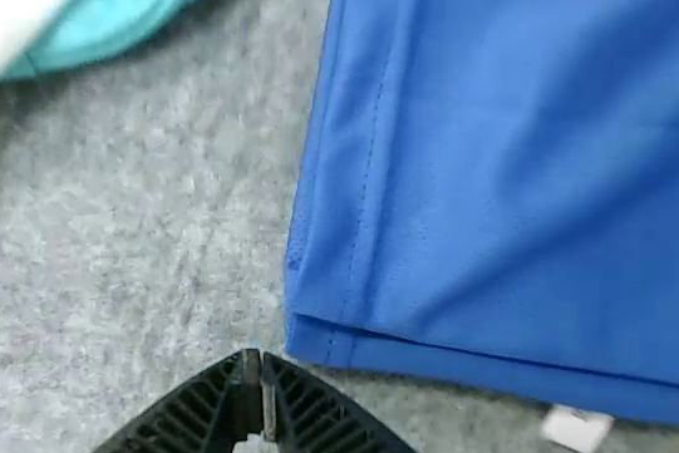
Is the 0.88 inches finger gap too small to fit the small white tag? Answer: no
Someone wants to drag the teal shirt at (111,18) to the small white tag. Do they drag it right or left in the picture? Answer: right
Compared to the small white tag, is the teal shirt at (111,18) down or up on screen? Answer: up
